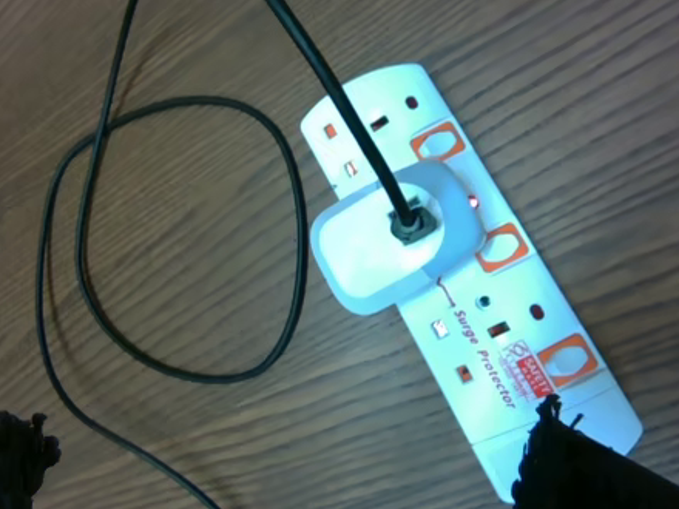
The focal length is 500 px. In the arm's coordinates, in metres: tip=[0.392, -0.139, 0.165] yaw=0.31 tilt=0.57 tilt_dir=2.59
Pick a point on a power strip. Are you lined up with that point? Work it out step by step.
Power strip: pixel (500, 337)
Spot straight below the gripper: (411, 335)
Offset right in the picture ≈ 0.038 m
Offset up in the picture ≈ 0.001 m
Picture right, in the arm's axes = (cos(yaw), sin(yaw)) = (cos(0.31), sin(0.31)) = (0.952, 0.305)
Picture up, in the arm's axes = (-sin(yaw), cos(yaw)) = (-0.305, 0.952)
Move = offset right × picture right + offset up × picture up = 0.038 × (0.952, 0.305) + 0.001 × (-0.305, 0.952) = (0.036, 0.013) m
Target = tip + move = (0.392, -0.139) + (0.036, 0.013) = (0.428, -0.126) m
Length of the move = √(0.036² + 0.013²) = 0.038 m
Lined up (within 0.02 m)? 0.038 ≥ 0.02, so no
